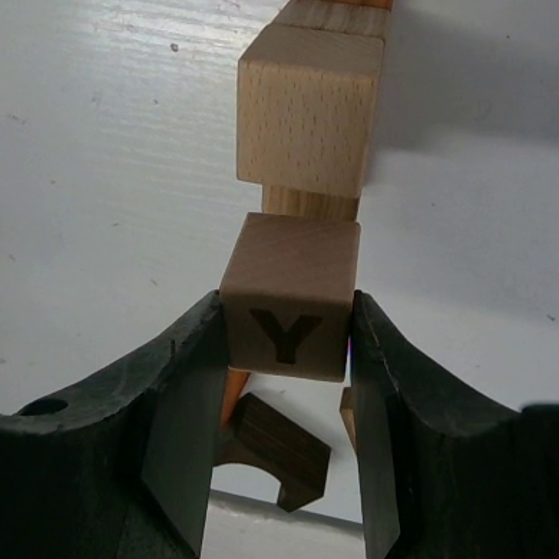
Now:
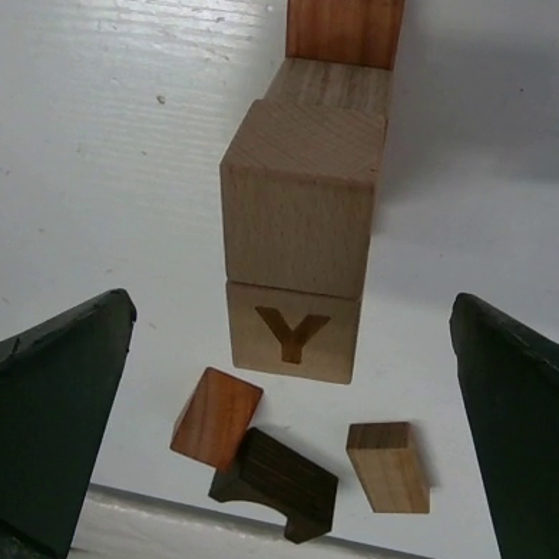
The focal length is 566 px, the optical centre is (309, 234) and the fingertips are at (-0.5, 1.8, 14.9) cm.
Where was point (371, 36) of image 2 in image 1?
out of view
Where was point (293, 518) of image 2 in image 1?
[286, 483]
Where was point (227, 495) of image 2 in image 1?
[222, 457]
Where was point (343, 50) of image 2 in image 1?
out of view
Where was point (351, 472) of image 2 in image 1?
[344, 440]
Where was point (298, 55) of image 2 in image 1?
out of view
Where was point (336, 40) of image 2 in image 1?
out of view
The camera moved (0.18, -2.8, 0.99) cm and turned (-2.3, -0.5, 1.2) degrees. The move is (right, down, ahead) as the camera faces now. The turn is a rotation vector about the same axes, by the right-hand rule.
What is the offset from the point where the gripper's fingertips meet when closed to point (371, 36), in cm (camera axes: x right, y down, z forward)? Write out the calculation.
In image 1: out of view, so can't triangulate
Estimated depth ~ 14.7 cm
Right of the camera = (x - centre x) * depth / focal length = (371 - 309) * 14.7 / 566 = 1.6 cm
Down from the camera = (y - centre y) * depth / focal length = (36 - 234) * 14.7 / 566 = -5.1 cm
From the fingertips = (right, down, depth) - fingertips = (1.6, -5.1, 14.7) - (-0.5, 1.8, 14.9) = (2.1, -6.9, -0.2) cm
Between the fingers? no
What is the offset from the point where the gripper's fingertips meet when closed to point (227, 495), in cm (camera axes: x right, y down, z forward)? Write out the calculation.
In image 1: (222, 457)
Lens distortion: small
With the camera's turn undone = (222, 457) rotated by (2.3, 0.5, -1.2) degrees = (233, 433)
Shift in y = 433 - 495 = -62 px
Pixels from centre = 433 - 234 = 199 px
Depth = (focal length * move down - pixels from centre * move ahead) / shift = (566 * (-2.8) - 199 * 0.99) / (-62) = (-1584.8 - 197.01) / (-62) = -1781.81 / (-62) = 28.7 cm
Right of the camera = (x - centre x) * depth / focal length = (227 - 309) * 28.7 / 566 = -4.2 cm
Down from the camera = (y - centre y) * depth / focal length = (495 - 234) * 28.7 / 566 = 13.2 cm
From the fingertips = (right, down, depth) - fingertips = (-4.2, 13.2, 28.7) - (-0.5, 1.8, 14.9) = (-3.7, 11.4, 13.8) cm
Between the fingers? no
